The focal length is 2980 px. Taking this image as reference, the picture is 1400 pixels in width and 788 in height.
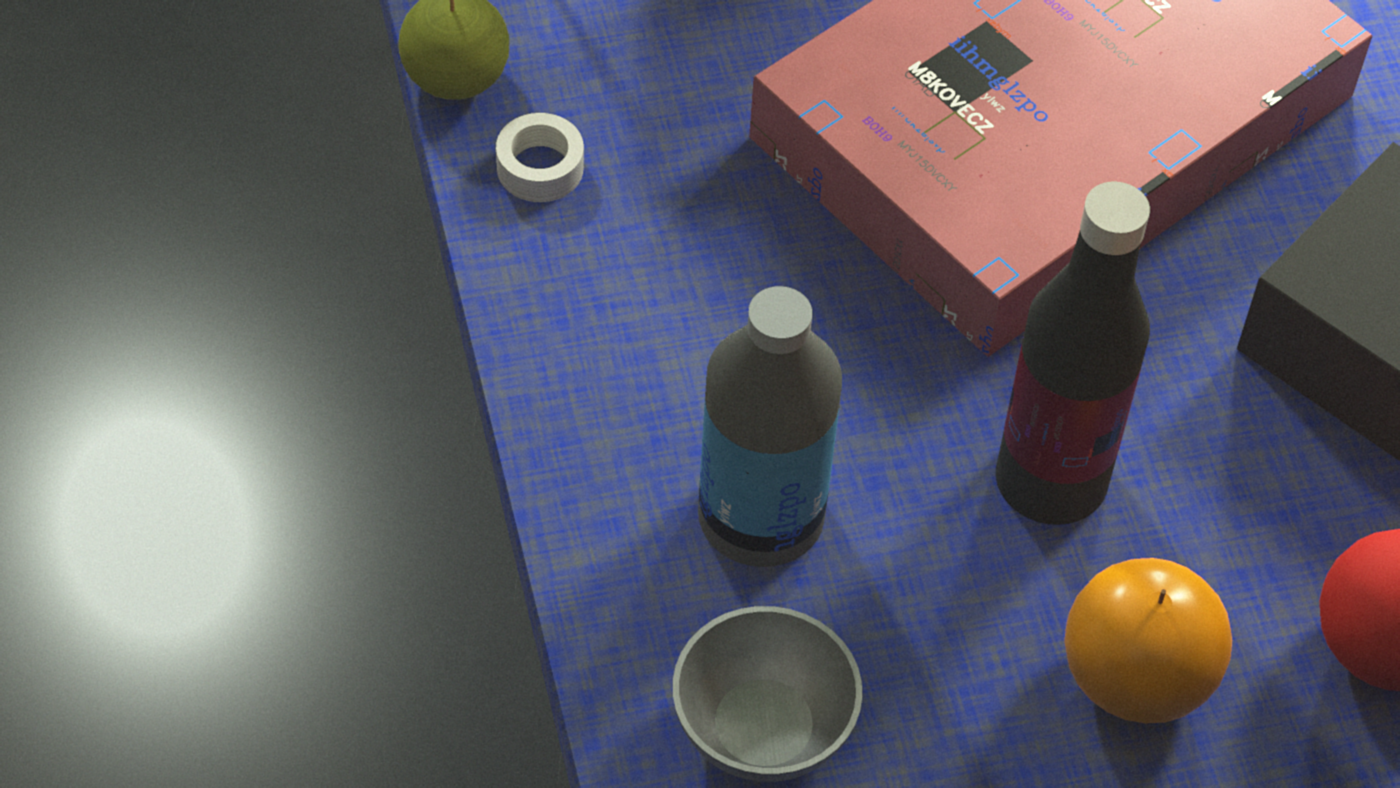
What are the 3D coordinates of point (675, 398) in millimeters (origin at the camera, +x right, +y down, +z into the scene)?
(-13, 2, 1589)

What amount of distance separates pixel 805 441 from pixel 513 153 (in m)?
0.320

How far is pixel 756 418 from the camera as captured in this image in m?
1.427

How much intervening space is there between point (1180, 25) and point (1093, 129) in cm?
9.5

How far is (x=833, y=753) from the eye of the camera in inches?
56.43

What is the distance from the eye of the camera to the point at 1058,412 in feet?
4.822

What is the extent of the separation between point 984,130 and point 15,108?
128.8cm

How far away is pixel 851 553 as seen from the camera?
5.047 ft

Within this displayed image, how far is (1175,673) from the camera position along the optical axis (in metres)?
1.434

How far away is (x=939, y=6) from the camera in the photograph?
1.680 m

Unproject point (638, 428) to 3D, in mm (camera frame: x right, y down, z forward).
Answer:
(-33, 18, 1578)

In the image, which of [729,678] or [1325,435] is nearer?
[729,678]

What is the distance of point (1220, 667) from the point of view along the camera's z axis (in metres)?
1.449

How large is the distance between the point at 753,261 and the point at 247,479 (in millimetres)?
911

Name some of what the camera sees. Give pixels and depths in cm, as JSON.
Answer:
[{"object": "bottle", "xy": [1078, 367], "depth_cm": 143.7}]

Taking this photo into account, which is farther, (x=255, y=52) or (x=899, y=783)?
(x=255, y=52)

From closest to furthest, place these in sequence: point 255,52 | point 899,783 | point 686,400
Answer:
1. point 899,783
2. point 686,400
3. point 255,52

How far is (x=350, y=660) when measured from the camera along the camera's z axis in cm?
235.5
